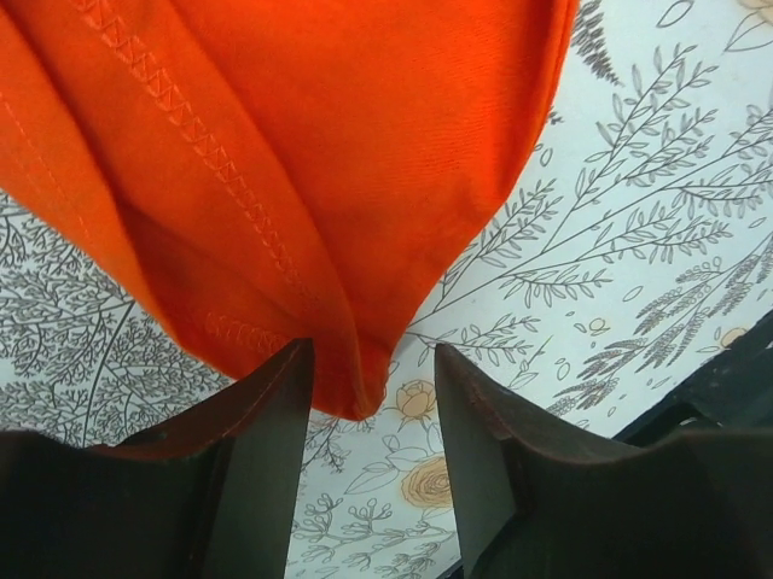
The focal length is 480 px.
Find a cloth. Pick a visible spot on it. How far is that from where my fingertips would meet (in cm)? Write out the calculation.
Where the fingertips would meet: at (372, 351), depth ≈ 14.9 cm
Cloth: at (278, 168), depth ≈ 11.9 cm
Forward = object depth − fingertip depth = 11.9 − 14.9 = -3.0 cm
Right of the fingertips ≈ -2.3 cm
Down from the fingertips ≈ -5.0 cm
Straight-line distance = √(forward² + right² + down²) = √((-3.0)² + (-2.3)² + (-5.0)²) = 6.3 cm
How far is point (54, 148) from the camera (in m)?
0.10
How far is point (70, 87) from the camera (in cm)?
9.8
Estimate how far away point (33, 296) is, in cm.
13.4
